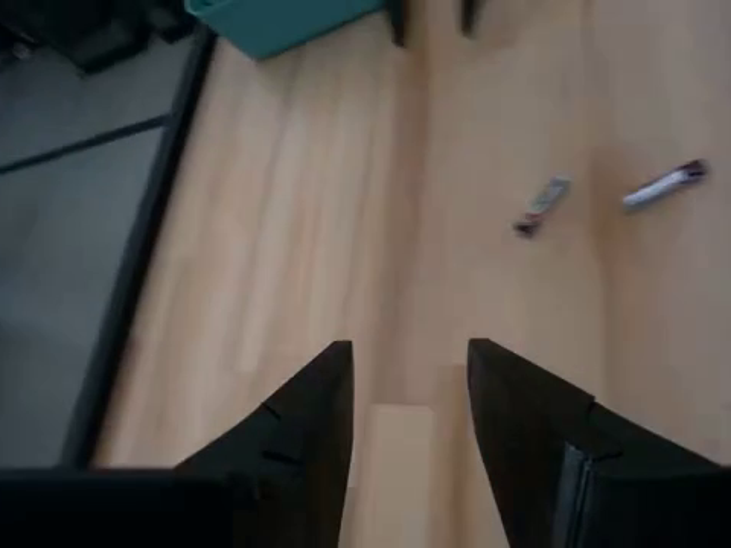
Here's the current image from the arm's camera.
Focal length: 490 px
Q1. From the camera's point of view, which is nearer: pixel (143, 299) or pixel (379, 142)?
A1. pixel (379, 142)

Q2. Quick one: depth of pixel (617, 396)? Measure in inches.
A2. 9.8

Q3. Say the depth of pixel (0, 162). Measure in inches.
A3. 110.2

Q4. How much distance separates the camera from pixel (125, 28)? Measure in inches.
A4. 94.5

